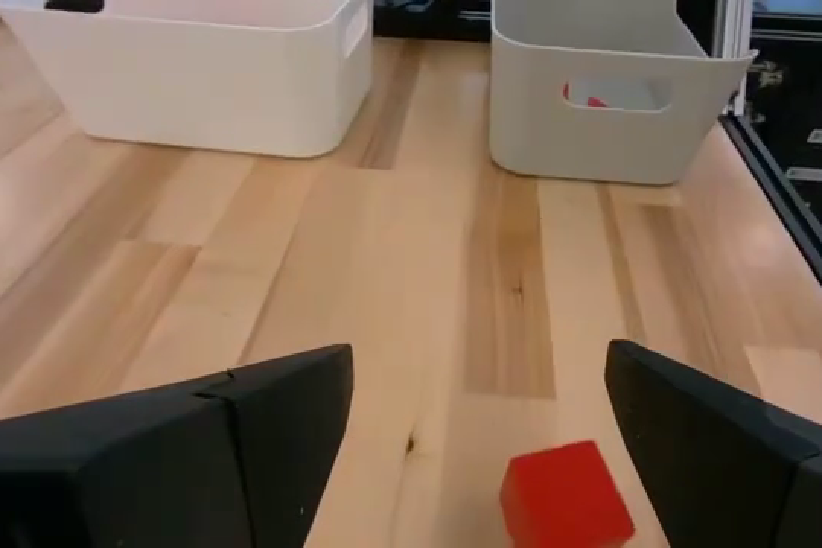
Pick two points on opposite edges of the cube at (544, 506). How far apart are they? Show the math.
Physical size ≈ 3.7 cm
Edges: (505, 516), (617, 489)
Apparent size = √((617 - 505)² + (516 - 489)²) = 115 px
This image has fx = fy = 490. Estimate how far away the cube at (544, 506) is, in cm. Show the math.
Distance from the camera = focal length · physical size / apparent size = 490 · 3.7 / 115 = 15.8 cm
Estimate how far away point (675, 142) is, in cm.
27.8
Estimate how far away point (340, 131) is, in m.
0.32
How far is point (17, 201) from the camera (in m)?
0.28
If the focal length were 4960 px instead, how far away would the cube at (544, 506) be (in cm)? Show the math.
Distance from the camera = focal length · physical size / apparent size = 4960 · 3.7 / 115 = 159.6 cm
